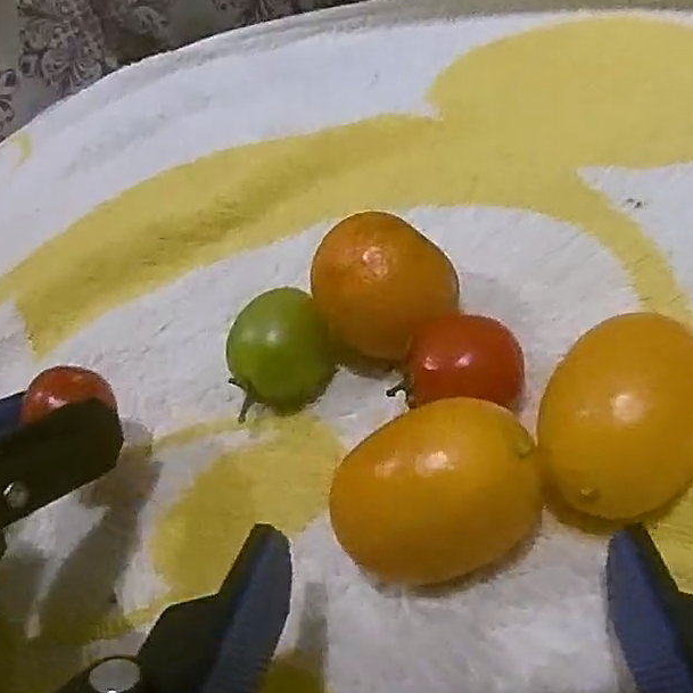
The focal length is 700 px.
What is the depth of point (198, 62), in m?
0.357
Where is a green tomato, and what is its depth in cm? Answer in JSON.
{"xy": [281, 347], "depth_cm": 17.2}
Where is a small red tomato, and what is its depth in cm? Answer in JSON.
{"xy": [465, 360], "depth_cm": 15.3}
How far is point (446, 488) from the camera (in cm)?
12.1
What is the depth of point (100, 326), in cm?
21.9
